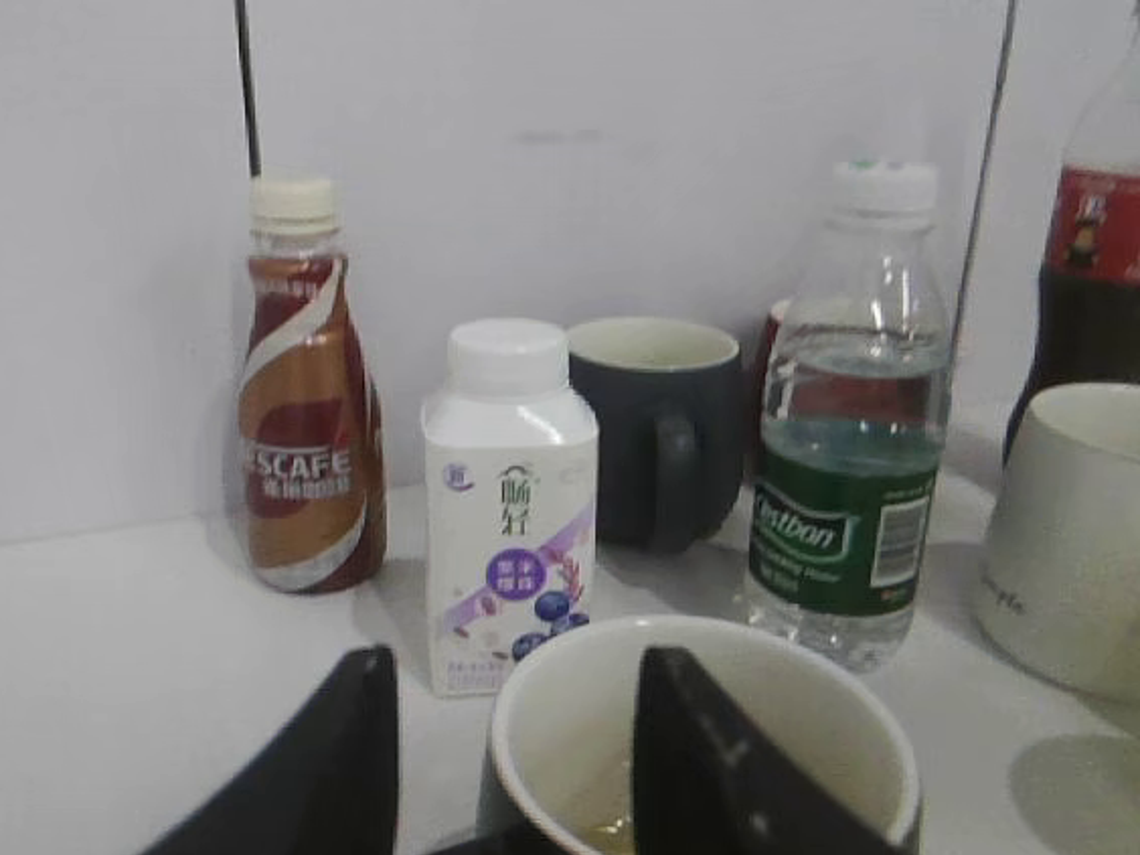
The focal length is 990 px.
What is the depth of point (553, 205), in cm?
46.8
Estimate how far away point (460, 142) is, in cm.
44.2
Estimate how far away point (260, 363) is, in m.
0.369
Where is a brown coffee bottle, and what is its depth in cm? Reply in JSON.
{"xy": [310, 404], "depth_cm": 36.7}
